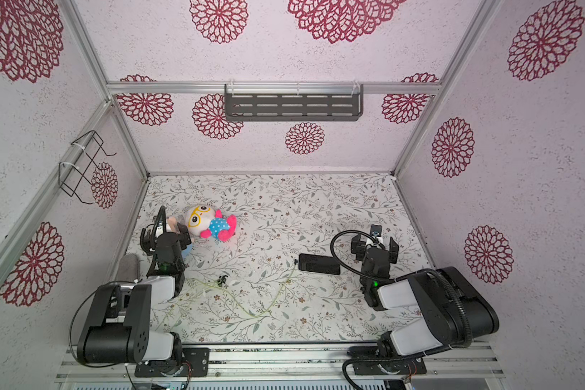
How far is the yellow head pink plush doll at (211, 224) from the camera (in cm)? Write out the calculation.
Physical size ≈ 11.2 cm
Edges: (207, 238), (215, 210)
Size in the image = √((215 - 207)² + (238 - 210)²) = 29 px
Focal length ≈ 270 px
Distance = focal length · physical size / size in the image = 270 · 11.2 / 29 = 104.3 cm
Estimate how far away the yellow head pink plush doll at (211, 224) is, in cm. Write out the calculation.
Physical size ≈ 18.6 cm
Edges: (187, 216), (235, 231)
Size in the image = √((235 - 187)² + (231 - 216)²) = 50 px
Distance = focal length · physical size / size in the image = 270 · 18.6 / 50 = 100.4 cm
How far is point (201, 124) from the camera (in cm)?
108.3
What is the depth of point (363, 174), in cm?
123.5
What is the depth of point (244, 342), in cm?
79.3
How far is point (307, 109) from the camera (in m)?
0.955
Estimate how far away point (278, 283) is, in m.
0.907
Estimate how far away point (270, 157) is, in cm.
122.4
